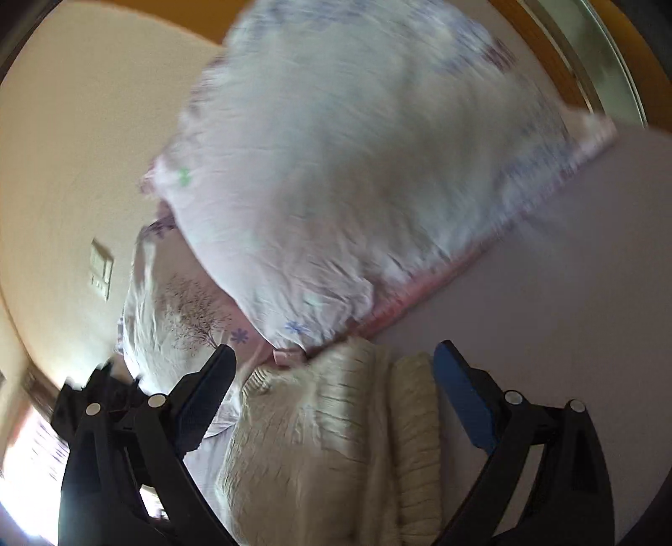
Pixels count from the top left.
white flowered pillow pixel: x=357, y=168
